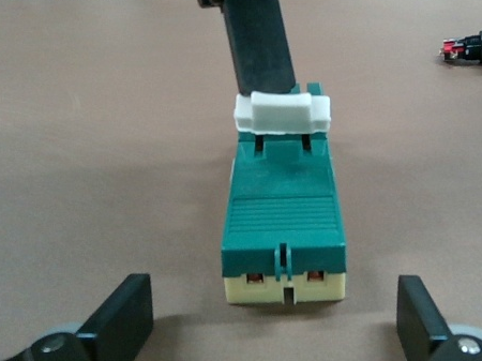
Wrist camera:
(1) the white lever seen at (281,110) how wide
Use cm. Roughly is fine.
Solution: Around 2 centimeters.
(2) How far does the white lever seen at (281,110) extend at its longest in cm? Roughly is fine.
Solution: Around 4 centimeters.
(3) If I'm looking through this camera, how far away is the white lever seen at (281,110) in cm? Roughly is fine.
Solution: Around 18 centimeters.
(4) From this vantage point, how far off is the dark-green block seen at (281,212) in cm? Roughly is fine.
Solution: Around 16 centimeters.
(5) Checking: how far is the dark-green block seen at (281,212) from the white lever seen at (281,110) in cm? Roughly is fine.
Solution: Around 5 centimeters.
